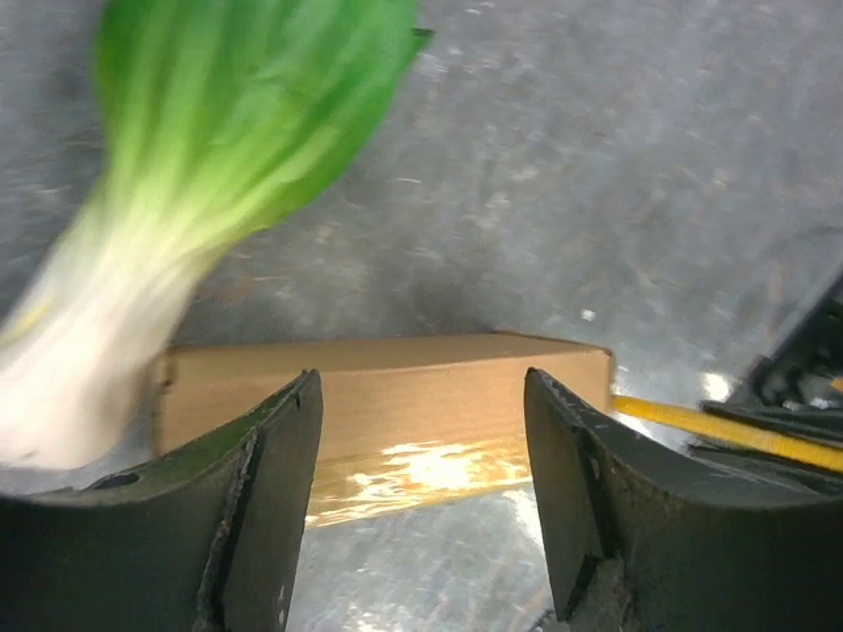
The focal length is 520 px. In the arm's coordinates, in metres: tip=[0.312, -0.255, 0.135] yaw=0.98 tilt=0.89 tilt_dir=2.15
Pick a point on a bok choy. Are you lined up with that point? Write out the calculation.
Bok choy: pixel (239, 104)
Spot straight below the gripper: (371, 363)
Offset right in the picture: about -0.042 m
Offset up in the picture: about 0.090 m
Picture right, in the arm's axes = (cos(yaw), sin(yaw)) = (cos(0.98), sin(0.98)) = (0.557, 0.830)
Picture up, in the arm's axes = (-sin(yaw), cos(yaw)) = (-0.830, 0.557)
Move = offset right * picture right + offset up * picture up = -0.042 * (0.557, 0.830) + 0.090 * (-0.830, 0.557) = (-0.098, 0.015) m
Target = tip + move = (0.312, -0.255) + (-0.098, 0.015) = (0.214, -0.240) m
Distance to move = sqrt((-0.098)^2 + 0.015^2) = 0.099 m
Lined up (within 0.02 m)? 0.099 >= 0.02, so no
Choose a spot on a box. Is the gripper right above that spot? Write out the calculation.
Box: pixel (423, 427)
Spot straight below the gripper: (371, 363)
Offset right in the picture: about 0.017 m
Offset up in the picture: about -0.024 m
Picture right, in the arm's axes = (cos(yaw), sin(yaw)) = (cos(0.98), sin(0.98)) = (0.557, 0.830)
Picture up, in the arm's axes = (-sin(yaw), cos(yaw)) = (-0.830, 0.557)
Move = offset right * picture right + offset up * picture up = 0.017 * (0.557, 0.830) + (-0.024) * (-0.830, 0.557) = (0.029, 0.001) m
Target = tip + move = (0.312, -0.255) + (0.029, 0.001) = (0.341, -0.254) m
Distance to move = sqrt(0.029^2 + 0.001^2) = 0.029 m
Lined up (within 0.02 m)? 0.029 >= 0.02, so no
